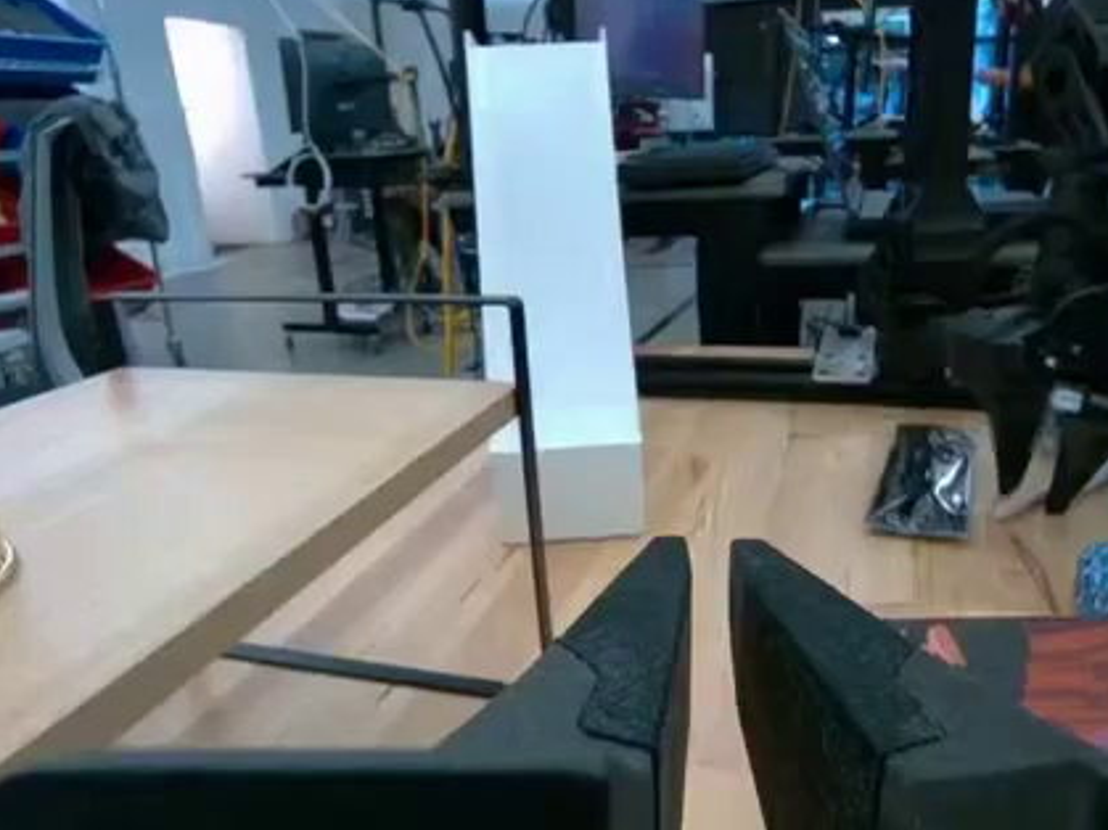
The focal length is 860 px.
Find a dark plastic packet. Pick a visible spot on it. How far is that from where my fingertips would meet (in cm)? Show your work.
Where the fingertips would meet: at (716, 578), depth ≈ 11.0 cm
Dark plastic packet: at (921, 508), depth ≈ 52.9 cm
Forward = object depth - fingertip depth = 52.9 - 11.0 = 41.9 cm
Right of the fingertips ≈ 16.6 cm
Down from the fingertips ≈ 3.1 cm
Straight-line distance = √(forward² + right² + down²) = √(41.9² + 16.6² + 3.1²) = 45.2 cm
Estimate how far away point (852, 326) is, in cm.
90.1
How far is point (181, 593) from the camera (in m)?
0.193
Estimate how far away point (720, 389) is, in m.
0.788
